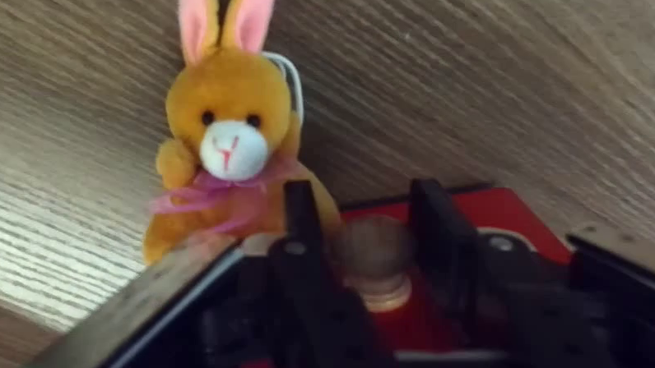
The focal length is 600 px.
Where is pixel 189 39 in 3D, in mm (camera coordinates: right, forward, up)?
(-40, 172, 42)

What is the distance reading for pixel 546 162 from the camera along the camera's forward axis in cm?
22.3

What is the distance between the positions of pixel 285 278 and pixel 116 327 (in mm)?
32

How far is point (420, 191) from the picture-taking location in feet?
0.55

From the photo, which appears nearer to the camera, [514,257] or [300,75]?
[514,257]

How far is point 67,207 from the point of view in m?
0.21

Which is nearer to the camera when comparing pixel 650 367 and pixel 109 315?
pixel 109 315

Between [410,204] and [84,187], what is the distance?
11.2 centimetres

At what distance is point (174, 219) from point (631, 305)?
112 mm

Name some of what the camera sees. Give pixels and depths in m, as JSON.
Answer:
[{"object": "round wooden knob", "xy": [373, 250], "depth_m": 0.165}, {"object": "orange plush rabbit", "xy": [229, 106], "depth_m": 0.164}]

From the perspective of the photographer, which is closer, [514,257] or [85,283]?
[514,257]

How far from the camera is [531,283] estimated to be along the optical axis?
113 mm

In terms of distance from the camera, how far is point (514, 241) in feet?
0.45

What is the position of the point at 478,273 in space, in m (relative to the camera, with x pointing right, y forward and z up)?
(0.030, 0.126, -0.018)

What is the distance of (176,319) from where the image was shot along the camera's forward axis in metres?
0.10

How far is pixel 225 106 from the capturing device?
0.538 feet

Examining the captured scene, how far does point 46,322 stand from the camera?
232 millimetres

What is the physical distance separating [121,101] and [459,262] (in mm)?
118
